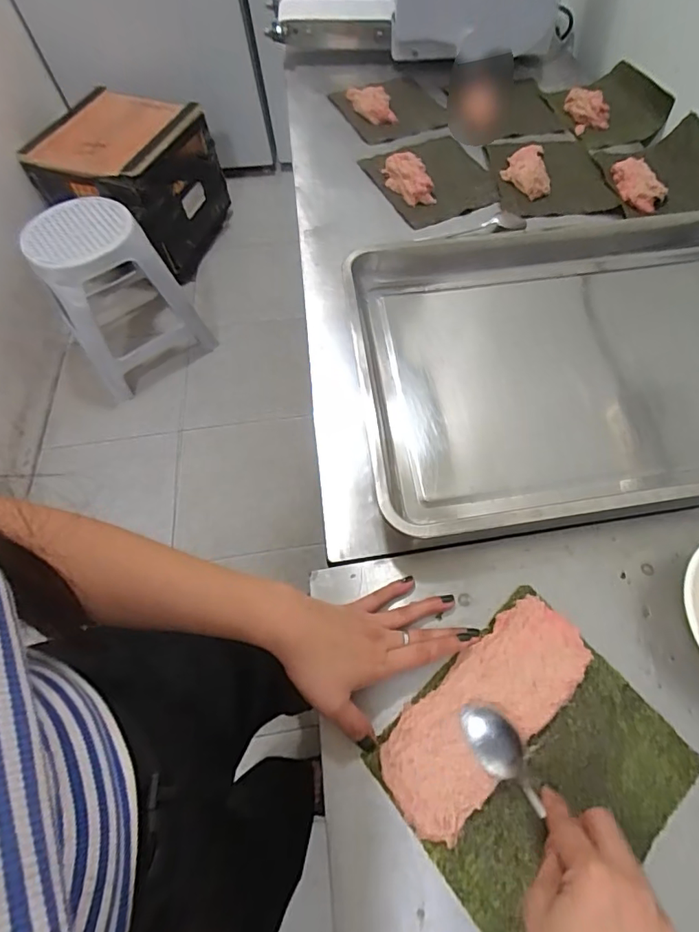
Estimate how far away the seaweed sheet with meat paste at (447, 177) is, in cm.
78.7
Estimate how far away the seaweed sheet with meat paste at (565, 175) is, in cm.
79.1
